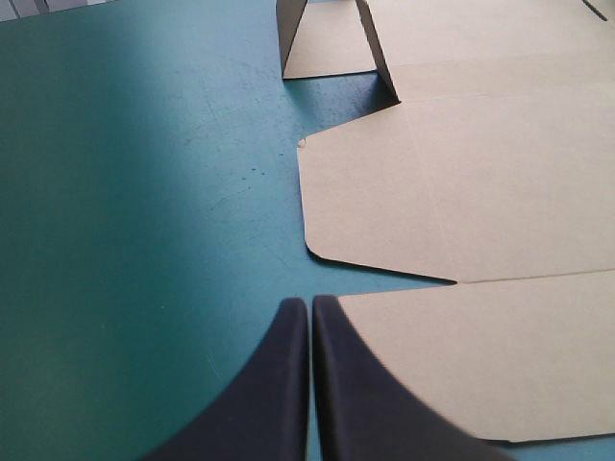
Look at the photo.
With respect to the fingers, the teal-green cover at pixel (124, 192) is located on the left.
The remaining forward travel before the fingers are even with the teal-green cover at pixel (124, 192) is 0.277 m.
